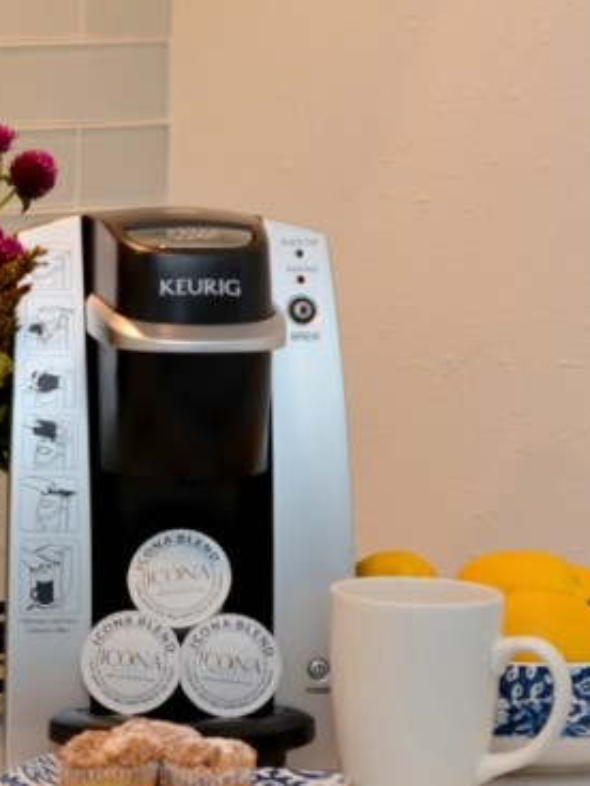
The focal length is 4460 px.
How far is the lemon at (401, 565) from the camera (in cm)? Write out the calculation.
Endpoints: (354, 566), (435, 567)
Physical size ~ 4.1 cm
Size in pixels = sqrt((435 - 354)**2 + (567 - 566)**2) = 81 px
Depth = focal length * physical size / size in pixels = 4460 * 4.1 / 81 = 225.8 cm
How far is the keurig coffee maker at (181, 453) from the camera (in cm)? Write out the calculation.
Endpoints: (202, 208), (194, 729)
Physical size ~ 26.4 cm
Size in pixels = sqrt((202 - 194)**2 + (729 - 208)**2) = 521 px
Depth = focal length * physical size / size in pixels = 4460 * 26.4 / 521 = 226.0 cm
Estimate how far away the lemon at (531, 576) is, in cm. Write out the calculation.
Endpoints: (458, 576), (589, 592)
Physical size ~ 6.8 cm
Size in pixels = sqrt((589 - 458)**2 + (592 - 576)**2) = 132 px
Depth = focal length * physical size / size in pixels = 4460 * 6.8 / 132 = 229.8 cm
